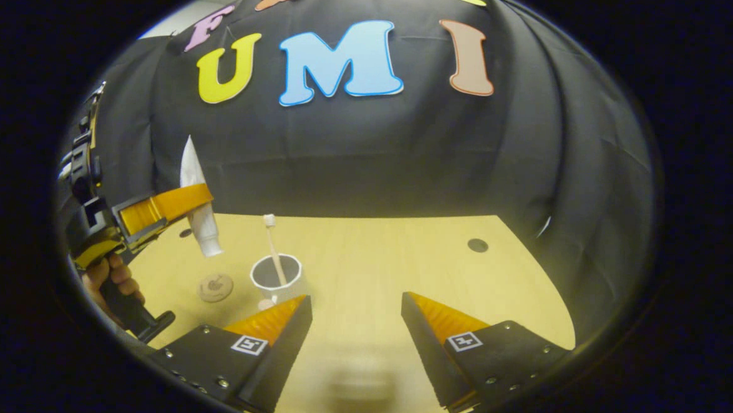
Operator: At what distance from the camera does pixel (x=364, y=322) appear? (Unit: centimeters) Return JSON.
Robot: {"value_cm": 26.9}
Operator: How far off is pixel (x=216, y=210) from whoever took this picture? (Unit: centimeters) Return JSON.
Robot: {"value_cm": 65.0}
Operator: What's the depth to pixel (x=496, y=169)? (Unit: centimeters) Return JSON.
Robot: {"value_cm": 48.7}
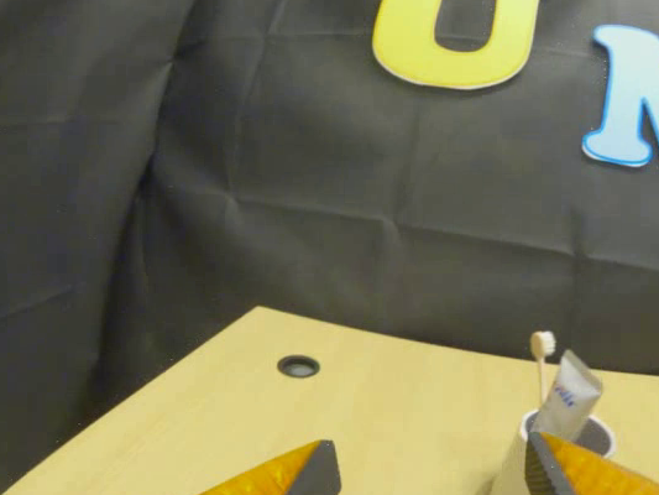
Operator: At what distance from the camera does pixel (x=94, y=266) appear? (Unit: centimeters) Return JSON.
Robot: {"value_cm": 83.9}
Operator: How far off is pixel (x=370, y=207) from whoever took this picture? (Unit: centimeters) Return JSON.
Robot: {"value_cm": 73.5}
Operator: What's the depth to pixel (x=481, y=144)? (Unit: centimeters) Return JSON.
Robot: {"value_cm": 65.2}
